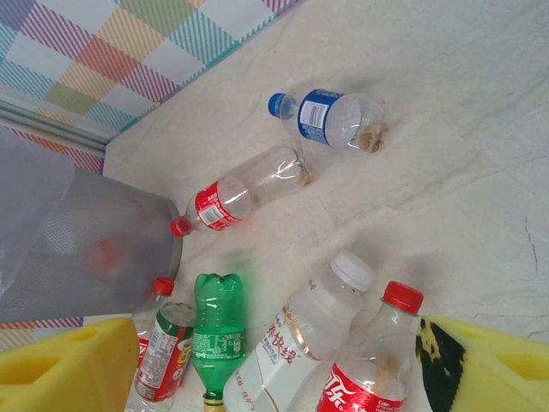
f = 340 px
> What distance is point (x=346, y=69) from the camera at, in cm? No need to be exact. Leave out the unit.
41
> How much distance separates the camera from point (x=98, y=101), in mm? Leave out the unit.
752
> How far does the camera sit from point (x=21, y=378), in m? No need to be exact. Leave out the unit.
0.07
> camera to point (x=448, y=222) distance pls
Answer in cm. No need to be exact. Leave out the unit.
30
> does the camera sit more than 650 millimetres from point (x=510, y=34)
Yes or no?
no
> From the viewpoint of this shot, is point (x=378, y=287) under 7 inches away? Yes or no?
no
